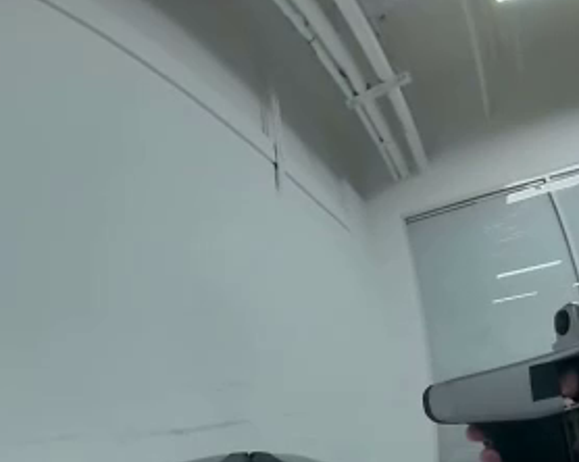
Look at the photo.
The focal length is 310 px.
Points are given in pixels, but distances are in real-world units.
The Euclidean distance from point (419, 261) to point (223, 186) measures 167.5 cm.
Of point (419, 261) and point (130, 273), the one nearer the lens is point (130, 273).
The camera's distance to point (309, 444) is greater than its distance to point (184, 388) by 32.4 cm.
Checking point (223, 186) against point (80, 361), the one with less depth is point (80, 361).
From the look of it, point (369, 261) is 224.9 cm from the camera.
